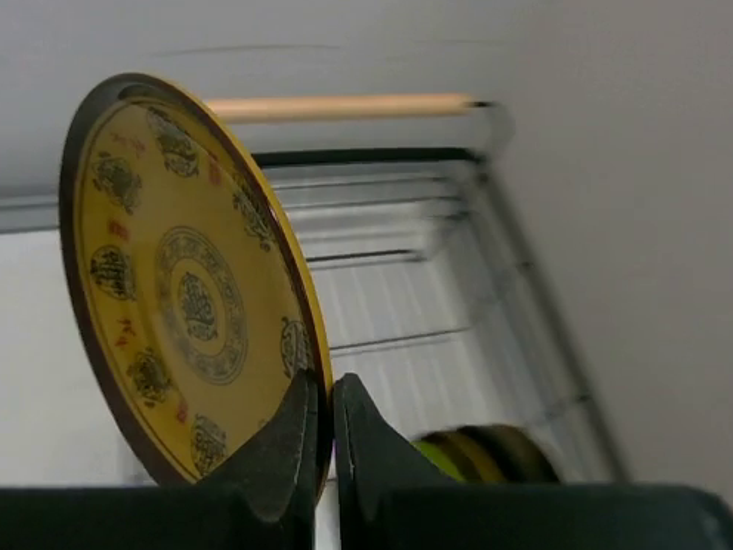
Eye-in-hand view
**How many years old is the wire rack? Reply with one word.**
Unknown

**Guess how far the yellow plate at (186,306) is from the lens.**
19.6 cm.

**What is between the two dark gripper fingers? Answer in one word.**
Plate

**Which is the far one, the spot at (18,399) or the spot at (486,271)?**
The spot at (486,271).

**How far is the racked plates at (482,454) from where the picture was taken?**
39.6 cm.

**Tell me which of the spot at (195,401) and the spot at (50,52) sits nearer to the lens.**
The spot at (195,401).

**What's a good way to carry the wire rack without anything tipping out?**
Hold both sides and keep it level

